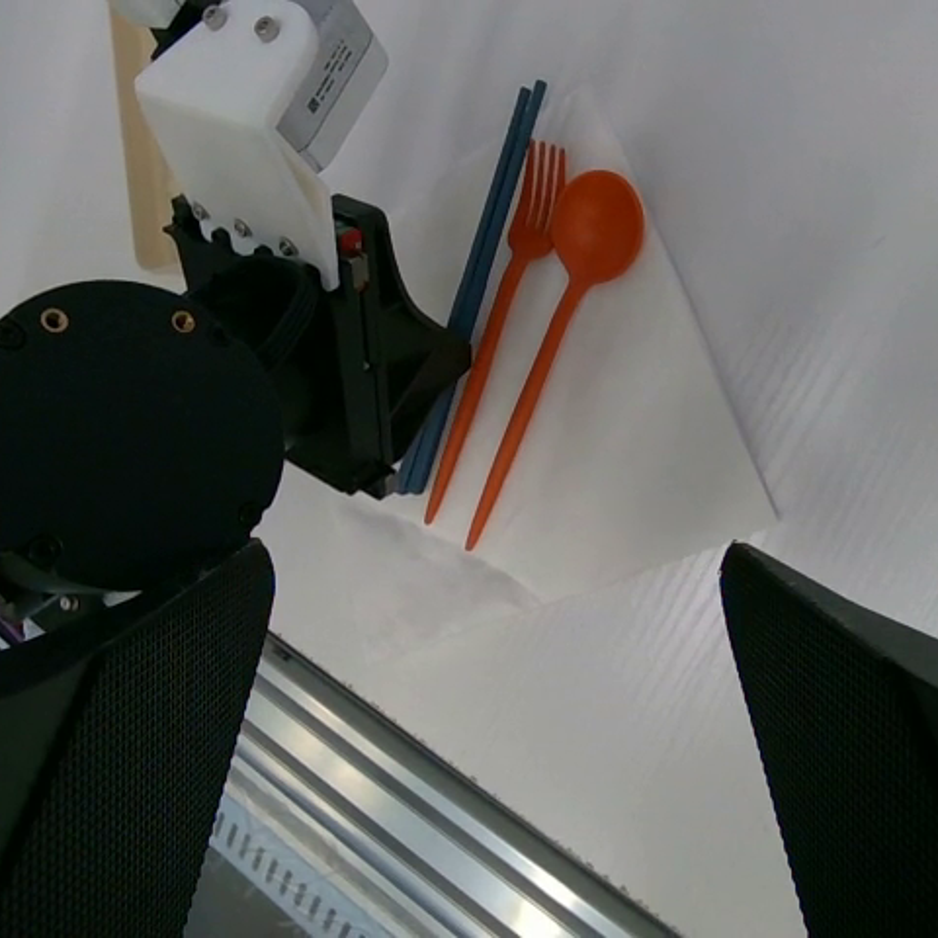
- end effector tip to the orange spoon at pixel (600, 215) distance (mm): 204
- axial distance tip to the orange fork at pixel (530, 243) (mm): 208
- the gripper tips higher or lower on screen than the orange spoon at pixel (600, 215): lower
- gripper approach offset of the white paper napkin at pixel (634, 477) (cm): 12.5
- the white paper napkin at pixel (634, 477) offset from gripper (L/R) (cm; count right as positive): 5.7
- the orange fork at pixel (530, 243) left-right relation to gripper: right
